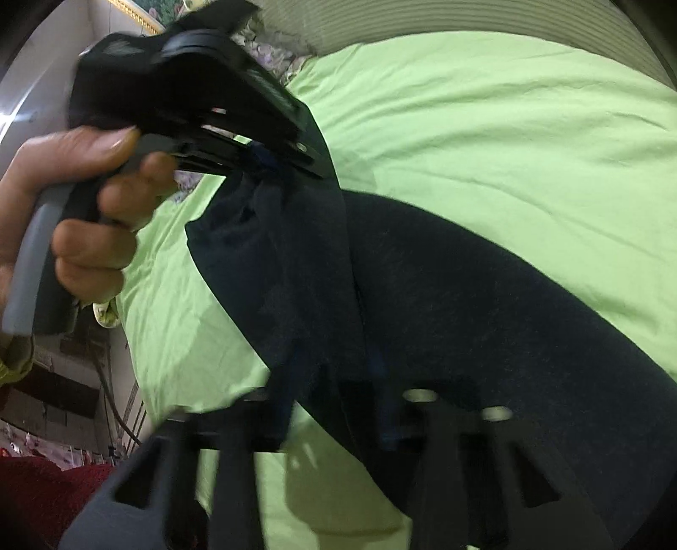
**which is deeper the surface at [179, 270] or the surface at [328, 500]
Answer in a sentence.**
Comparing how far the surface at [179, 270] and the surface at [328, 500] are from the camera, the farther is the surface at [179, 270].

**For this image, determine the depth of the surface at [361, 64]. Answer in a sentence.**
The distance from the camera to the surface at [361, 64] is 276 mm.

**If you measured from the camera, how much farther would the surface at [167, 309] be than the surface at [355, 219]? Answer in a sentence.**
The difference in camera distance, the surface at [167, 309] minus the surface at [355, 219], is 132 mm.

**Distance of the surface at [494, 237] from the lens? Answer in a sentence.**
The distance between the lens and the surface at [494, 237] is 141 mm.

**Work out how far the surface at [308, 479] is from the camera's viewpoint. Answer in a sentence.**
The z-distance from the camera to the surface at [308, 479] is 142 mm.

